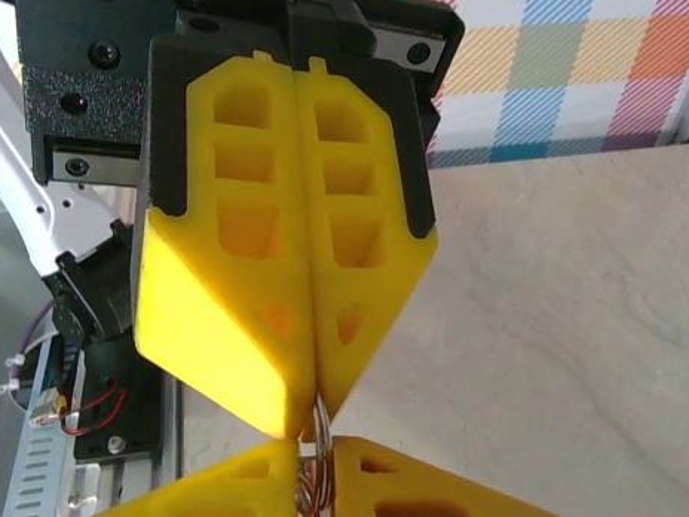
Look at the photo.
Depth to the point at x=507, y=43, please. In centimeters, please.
About 74.1cm
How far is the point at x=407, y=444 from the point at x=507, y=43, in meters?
About 0.518m
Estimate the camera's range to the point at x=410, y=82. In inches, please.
About 4.7in
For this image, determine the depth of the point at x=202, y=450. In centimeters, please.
About 46.9cm
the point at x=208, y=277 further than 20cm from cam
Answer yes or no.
No
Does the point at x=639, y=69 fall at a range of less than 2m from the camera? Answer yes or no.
Yes
